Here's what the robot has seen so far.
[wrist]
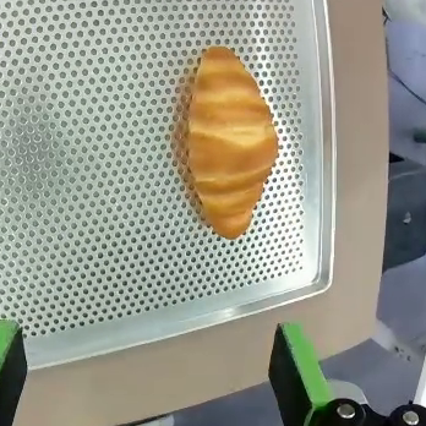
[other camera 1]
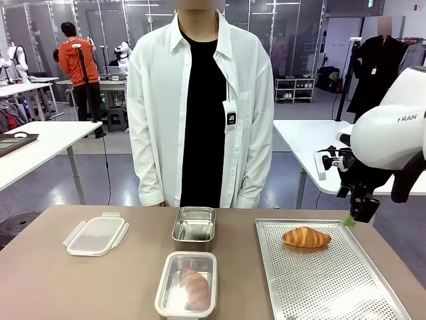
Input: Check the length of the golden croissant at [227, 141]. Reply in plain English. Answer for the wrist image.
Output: About 5.5 inches, I think.
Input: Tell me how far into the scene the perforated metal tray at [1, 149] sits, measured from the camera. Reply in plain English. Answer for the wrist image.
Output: Depth: 12.0 inches.
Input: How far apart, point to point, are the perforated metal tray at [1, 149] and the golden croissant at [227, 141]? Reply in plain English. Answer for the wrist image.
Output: Straight line: 6.3 inches.
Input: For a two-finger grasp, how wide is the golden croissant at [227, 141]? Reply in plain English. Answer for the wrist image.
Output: Best guess: 2.6 inches.
